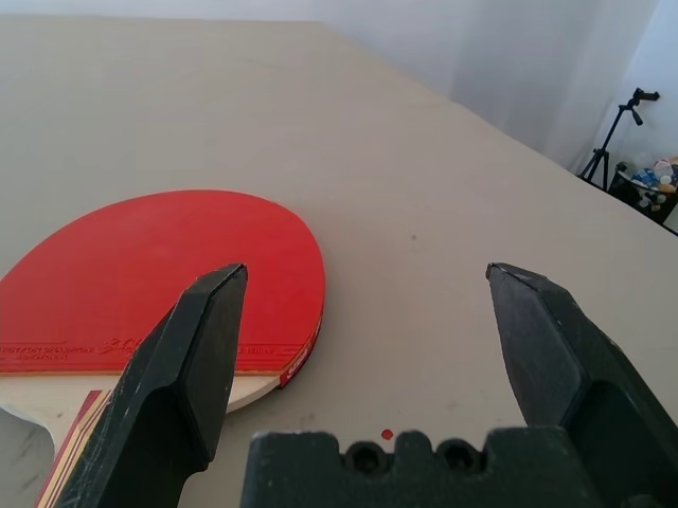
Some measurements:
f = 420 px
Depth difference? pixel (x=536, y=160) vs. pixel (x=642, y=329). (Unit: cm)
15
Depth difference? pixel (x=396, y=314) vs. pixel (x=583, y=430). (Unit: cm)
11
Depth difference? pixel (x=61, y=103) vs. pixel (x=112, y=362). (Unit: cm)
25
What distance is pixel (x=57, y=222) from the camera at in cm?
24
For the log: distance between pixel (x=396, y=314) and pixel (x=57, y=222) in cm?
20
